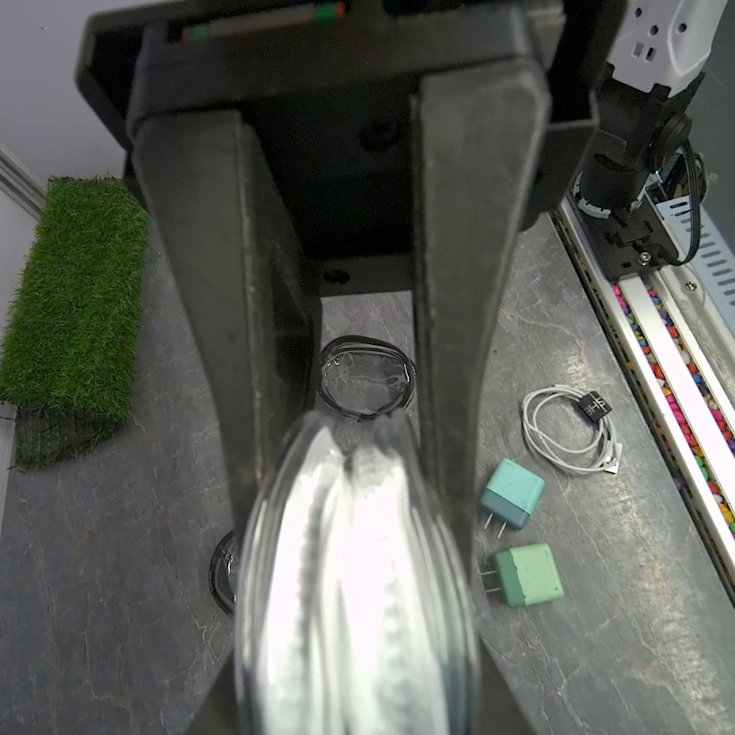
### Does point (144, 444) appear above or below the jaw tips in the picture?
Above

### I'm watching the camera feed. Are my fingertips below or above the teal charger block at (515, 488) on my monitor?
Below

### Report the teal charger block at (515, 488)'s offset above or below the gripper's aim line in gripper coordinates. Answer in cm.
Down by 16.0 centimeters

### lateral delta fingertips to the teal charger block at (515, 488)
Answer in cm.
Right by 14.5 centimeters

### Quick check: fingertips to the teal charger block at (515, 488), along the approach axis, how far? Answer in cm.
Roughly 23.0 centimeters

